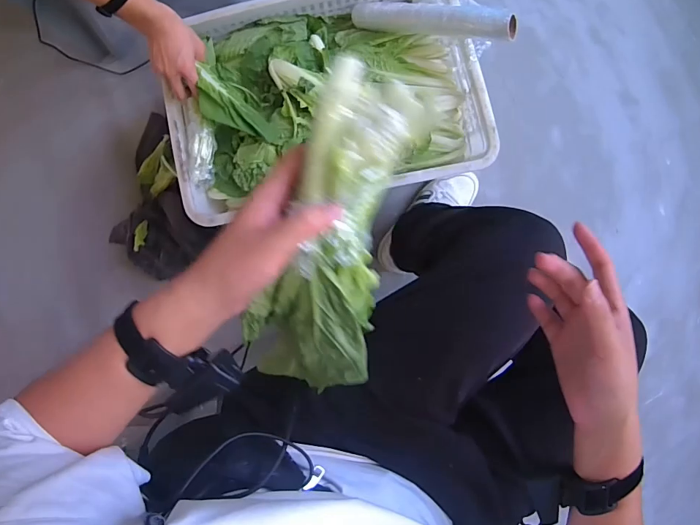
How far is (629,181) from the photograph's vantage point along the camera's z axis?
99.9cm

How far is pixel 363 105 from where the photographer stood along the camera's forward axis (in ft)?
0.961

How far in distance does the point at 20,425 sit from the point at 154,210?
2.337 feet

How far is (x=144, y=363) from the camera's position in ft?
1.023

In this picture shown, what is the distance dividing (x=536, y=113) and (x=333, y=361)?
2.832 ft

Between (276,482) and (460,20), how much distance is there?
2.176 ft

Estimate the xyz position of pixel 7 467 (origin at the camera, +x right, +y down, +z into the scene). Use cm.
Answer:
(-21.9, 15.3, 21.6)

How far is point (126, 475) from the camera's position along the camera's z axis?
28.5 cm

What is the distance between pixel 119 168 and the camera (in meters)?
0.954

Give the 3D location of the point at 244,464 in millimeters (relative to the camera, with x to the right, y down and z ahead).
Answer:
(-91, 190, 381)

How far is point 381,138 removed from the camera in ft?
0.960

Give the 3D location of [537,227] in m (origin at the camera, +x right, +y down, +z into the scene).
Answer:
(0.232, -0.036, 0.522)

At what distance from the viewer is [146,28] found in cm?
53.6

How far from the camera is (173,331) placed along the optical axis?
311 mm

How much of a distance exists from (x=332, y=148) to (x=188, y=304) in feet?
0.489

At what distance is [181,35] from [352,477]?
0.625 metres

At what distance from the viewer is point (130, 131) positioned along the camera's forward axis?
3.138 ft
